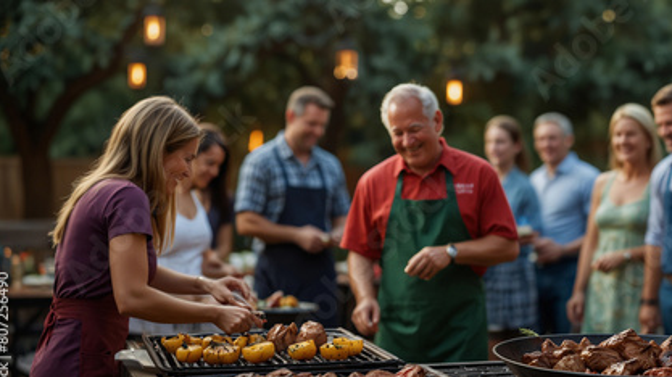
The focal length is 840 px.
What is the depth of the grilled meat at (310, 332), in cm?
291.8
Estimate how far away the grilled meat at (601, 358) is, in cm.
236.1
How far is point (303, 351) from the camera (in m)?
2.771
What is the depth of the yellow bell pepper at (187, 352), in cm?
267.8
